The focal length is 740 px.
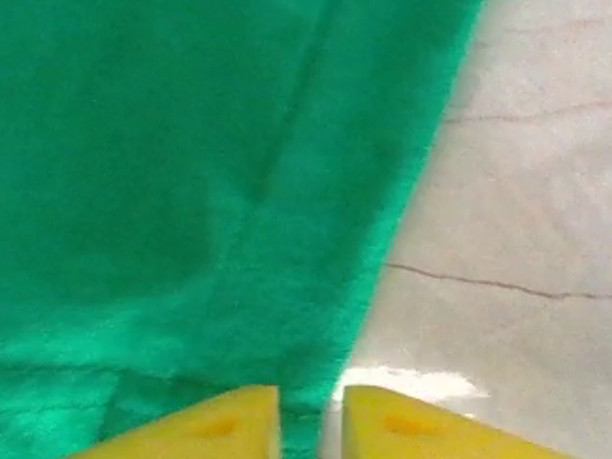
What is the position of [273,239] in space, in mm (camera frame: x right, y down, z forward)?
(-4, 1, 105)

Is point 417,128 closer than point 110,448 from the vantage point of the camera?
No

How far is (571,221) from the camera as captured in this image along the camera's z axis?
0.314ft

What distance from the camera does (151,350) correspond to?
114 mm

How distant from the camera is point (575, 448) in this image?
106mm

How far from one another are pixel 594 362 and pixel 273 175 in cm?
4.9

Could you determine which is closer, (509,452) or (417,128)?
(509,452)

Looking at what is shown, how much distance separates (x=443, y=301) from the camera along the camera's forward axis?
104mm

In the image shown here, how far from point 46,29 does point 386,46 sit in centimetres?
4.8

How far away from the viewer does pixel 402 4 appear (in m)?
0.092

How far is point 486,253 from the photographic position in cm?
10.0

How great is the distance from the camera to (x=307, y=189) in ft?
0.335

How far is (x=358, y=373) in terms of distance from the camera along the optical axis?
111mm

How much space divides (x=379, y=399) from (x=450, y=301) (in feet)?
0.074

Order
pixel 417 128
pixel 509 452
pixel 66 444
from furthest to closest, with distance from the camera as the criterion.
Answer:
pixel 66 444 → pixel 417 128 → pixel 509 452

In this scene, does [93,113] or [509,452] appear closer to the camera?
[509,452]

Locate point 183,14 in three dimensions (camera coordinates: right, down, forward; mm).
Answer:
(-17, -29, 97)

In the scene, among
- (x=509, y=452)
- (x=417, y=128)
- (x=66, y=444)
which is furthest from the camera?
(x=66, y=444)

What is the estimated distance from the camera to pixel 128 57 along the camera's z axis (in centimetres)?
10.1

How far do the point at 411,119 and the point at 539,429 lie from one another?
1.85 inches

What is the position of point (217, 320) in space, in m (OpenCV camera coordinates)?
(-0.013, 0.013, 0.110)

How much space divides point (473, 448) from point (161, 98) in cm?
6.0

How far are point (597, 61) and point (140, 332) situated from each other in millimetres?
74
